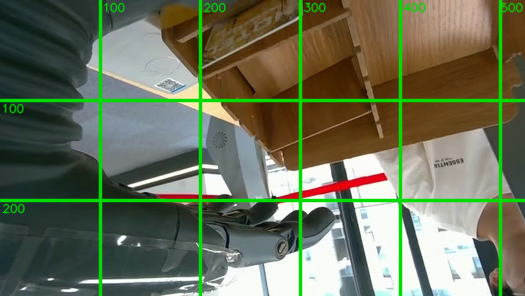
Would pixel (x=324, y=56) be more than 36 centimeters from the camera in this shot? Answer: No.
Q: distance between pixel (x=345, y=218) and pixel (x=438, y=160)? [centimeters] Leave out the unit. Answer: 249
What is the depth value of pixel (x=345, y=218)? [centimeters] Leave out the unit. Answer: 306
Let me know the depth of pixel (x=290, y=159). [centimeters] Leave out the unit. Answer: 26
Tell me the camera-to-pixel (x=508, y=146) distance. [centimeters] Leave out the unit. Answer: 23
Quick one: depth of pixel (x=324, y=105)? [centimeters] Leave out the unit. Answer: 22
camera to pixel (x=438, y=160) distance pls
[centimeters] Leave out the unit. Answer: 73
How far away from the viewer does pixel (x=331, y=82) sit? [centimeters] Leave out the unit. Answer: 22
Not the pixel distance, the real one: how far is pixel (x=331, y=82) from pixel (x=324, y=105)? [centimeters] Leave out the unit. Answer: 2
